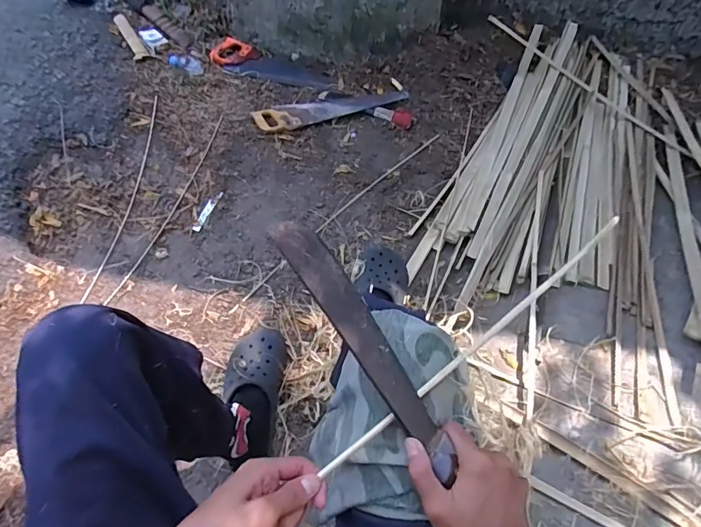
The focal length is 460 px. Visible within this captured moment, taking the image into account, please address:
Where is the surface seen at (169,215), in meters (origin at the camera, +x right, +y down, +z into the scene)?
(-0.500, -0.133, 1.262)

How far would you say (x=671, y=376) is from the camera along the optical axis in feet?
3.448

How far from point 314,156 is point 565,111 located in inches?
33.17

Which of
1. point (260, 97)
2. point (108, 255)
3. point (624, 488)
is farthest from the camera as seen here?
point (260, 97)

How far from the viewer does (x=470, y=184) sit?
1.355 m

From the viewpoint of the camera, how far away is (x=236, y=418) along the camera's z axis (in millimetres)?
776

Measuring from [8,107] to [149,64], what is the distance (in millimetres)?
448

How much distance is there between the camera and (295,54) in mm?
1755

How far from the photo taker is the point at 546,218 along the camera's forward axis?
1275 mm

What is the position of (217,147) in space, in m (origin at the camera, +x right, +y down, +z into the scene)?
(-0.416, -0.361, 1.430)

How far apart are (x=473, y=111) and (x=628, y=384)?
964 mm

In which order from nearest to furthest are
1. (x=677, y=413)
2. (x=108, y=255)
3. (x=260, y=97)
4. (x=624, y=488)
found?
(x=624, y=488) → (x=677, y=413) → (x=108, y=255) → (x=260, y=97)

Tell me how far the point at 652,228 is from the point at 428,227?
0.673 m

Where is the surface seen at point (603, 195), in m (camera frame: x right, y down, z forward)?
(0.763, -0.205, 1.388)

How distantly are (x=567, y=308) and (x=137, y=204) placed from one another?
1.169 metres

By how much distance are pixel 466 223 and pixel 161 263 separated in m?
0.819

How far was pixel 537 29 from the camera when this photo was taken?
1796mm

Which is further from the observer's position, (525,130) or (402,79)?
(402,79)

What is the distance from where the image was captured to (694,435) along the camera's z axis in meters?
0.926

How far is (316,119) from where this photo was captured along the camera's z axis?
152.3 centimetres

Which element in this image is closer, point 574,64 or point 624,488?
point 624,488

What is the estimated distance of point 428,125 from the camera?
153.1cm

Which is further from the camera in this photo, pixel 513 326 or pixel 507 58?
pixel 507 58
